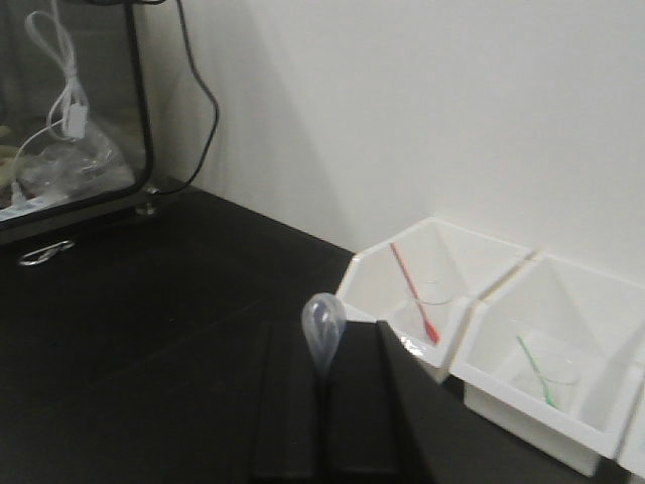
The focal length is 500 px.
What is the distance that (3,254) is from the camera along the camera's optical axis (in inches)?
32.87

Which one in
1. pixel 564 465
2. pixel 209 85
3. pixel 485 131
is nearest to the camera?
pixel 564 465

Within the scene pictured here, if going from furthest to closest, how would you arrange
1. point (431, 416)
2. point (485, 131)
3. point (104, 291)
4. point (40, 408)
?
point (104, 291), point (485, 131), point (40, 408), point (431, 416)

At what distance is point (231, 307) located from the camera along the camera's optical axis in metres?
0.705

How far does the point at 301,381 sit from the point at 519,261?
58.2 centimetres

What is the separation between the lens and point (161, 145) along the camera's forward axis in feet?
3.206

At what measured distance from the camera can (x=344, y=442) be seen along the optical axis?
0.243 ft

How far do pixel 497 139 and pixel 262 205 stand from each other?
509mm

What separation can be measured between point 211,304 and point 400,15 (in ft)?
1.580

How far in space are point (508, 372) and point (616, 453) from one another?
0.157 meters

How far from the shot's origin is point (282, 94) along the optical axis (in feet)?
2.867

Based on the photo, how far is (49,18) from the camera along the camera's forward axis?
0.800m

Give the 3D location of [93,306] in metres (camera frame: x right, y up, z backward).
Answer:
(-0.322, -0.111, -0.703)

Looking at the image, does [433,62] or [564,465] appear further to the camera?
[433,62]

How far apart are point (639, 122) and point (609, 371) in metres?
0.278

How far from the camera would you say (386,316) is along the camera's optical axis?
2.132ft

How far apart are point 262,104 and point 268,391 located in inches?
34.16

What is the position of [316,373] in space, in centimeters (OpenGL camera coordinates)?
(-0.1, -2.9, -9.8)

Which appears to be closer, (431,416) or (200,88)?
(431,416)

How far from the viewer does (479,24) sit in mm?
611

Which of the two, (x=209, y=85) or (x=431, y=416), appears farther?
(x=209, y=85)

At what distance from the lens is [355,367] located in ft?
0.308

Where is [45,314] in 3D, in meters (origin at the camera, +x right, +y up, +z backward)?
(-0.377, -0.119, -0.684)
